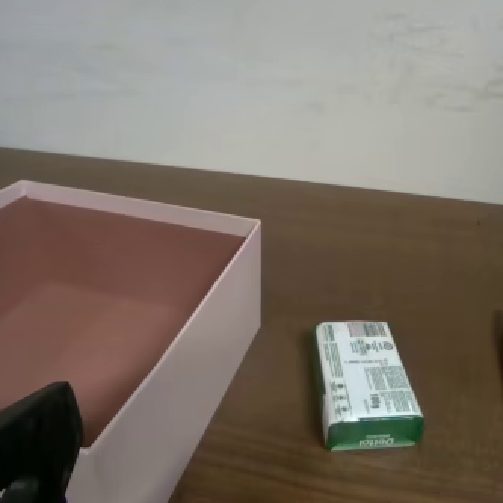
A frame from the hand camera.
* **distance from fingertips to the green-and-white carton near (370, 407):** 8in
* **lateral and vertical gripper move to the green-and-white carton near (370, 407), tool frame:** 1in right, 5in down
